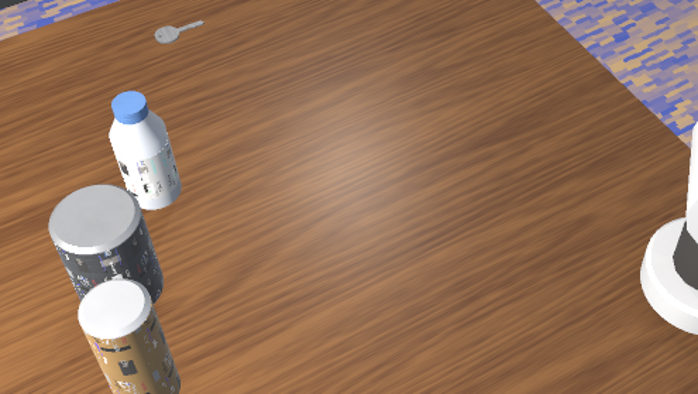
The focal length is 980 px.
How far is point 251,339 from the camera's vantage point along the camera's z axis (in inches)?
34.96

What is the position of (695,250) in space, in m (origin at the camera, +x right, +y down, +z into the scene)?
(0.299, 0.047, 0.822)

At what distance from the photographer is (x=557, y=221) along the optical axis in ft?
3.13

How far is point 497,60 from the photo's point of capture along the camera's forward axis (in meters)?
1.10

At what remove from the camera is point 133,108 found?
90.4cm

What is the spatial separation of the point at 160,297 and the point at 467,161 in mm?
331

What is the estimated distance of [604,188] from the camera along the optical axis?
977 millimetres

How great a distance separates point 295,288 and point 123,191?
0.584 feet

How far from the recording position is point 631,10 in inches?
85.04

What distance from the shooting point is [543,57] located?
1.10m

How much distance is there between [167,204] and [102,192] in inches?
5.21

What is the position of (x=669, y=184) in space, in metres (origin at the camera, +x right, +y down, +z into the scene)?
(0.327, -0.013, 0.976)

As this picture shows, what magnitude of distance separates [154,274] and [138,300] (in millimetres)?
137

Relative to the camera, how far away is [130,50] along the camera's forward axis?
3.727ft

